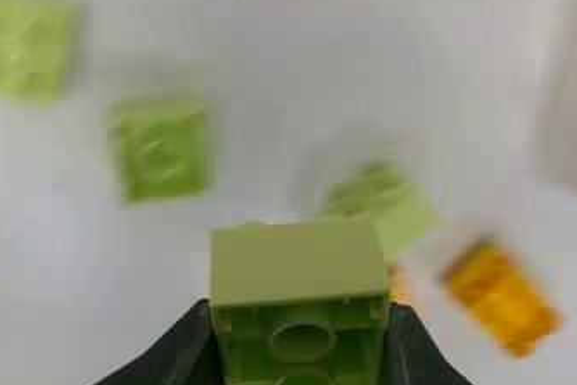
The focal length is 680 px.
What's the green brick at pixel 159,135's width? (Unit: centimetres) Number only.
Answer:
3.1
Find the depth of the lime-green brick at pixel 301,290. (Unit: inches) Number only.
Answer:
4.8
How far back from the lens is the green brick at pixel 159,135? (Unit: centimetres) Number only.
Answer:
22.8
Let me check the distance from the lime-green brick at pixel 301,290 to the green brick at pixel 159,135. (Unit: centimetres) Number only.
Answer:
12.6
